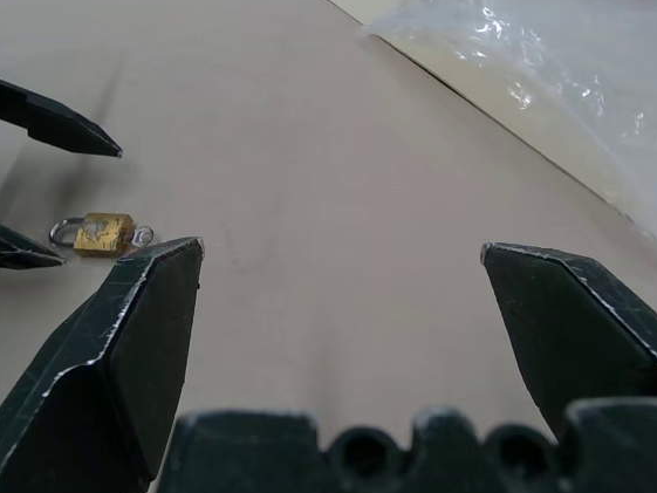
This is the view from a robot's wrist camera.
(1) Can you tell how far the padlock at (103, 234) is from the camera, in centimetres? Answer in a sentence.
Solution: Relative to the camera, the padlock at (103, 234) sits at a depth of 22.7 cm.
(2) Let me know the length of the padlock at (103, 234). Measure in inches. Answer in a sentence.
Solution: End to end, the padlock at (103, 234) spans about 2.1 in.
